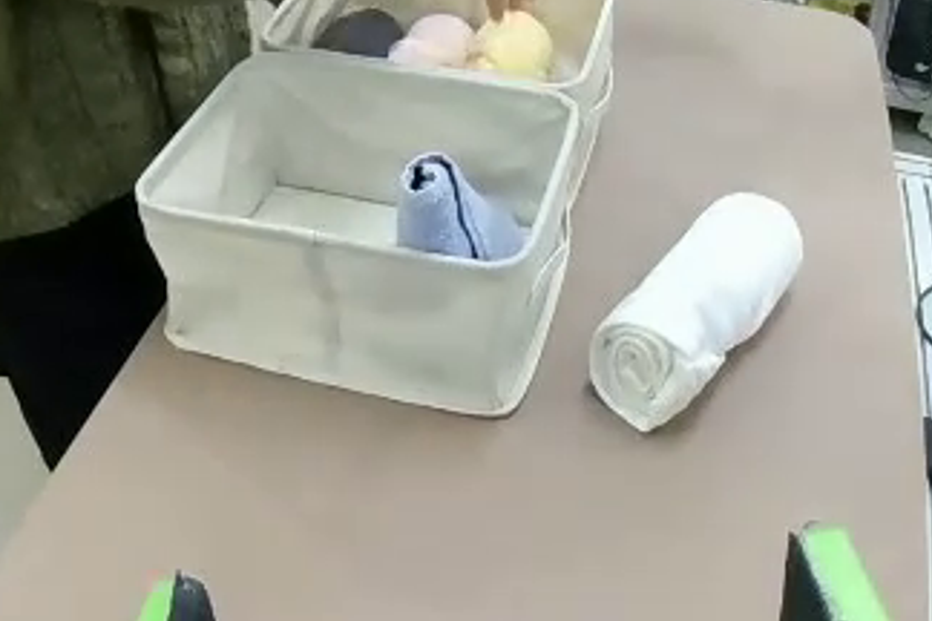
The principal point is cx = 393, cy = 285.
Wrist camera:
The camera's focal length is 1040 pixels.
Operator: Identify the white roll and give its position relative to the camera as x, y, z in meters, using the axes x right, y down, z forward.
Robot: (0.232, 0.002, 0.710)
